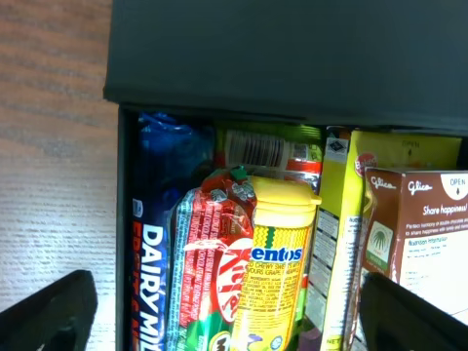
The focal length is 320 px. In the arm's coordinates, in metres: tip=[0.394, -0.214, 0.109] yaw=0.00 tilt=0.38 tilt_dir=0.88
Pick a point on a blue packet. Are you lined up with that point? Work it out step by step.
Blue packet: at (174, 164)
Spot straight below the gripper: (202, 248)
Error right in the image ≈ -0.007 m
Error up in the image ≈ 0.029 m
Image right, in the arm's axes = (cos(yaw), sin(yaw)) = (cos(0.00), sin(0.00)) = (1.000, 0.000)
Image up, in the arm's axes = (-sin(yaw), cos(yaw)) = (0.000, 1.000)
Move = error right · image right + error up · image up = -0.007 · (1.000, 0.000) + 0.029 · (0.000, 1.000) = (-0.007, 0.029) m
Target = tip + move = (0.394, -0.214) + (-0.007, 0.029) = (0.387, -0.185) m
Distance to move = √((-0.007)² + 0.029²) = 0.030 m
Lined up (within 0.02 m)? 0.030 ≥ 0.02, so no
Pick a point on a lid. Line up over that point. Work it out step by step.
Lid: at (364, 62)
Spot straight below the gripper: (202, 248)
Error right in the image ≈ 0.077 m
Error up in the image ≈ 0.077 m
Image right, in the arm's axes = (cos(yaw), sin(yaw)) = (cos(0.00), sin(0.00)) = (1.000, 0.000)
Image up, in the arm's axes = (-sin(yaw), cos(yaw)) = (0.000, 1.000)
Move = error right · image right + error up · image up = 0.077 · (1.000, 0.000) + 0.077 · (0.000, 1.000) = (0.077, 0.077) m
Target = tip + move = (0.394, -0.214) + (0.077, 0.077) = (0.471, -0.137) m
Distance to move = √(0.077² + 0.077²) = 0.109 m
Lined up to begin with (within 0.02 m)? 0.109 ≥ 0.02, so no
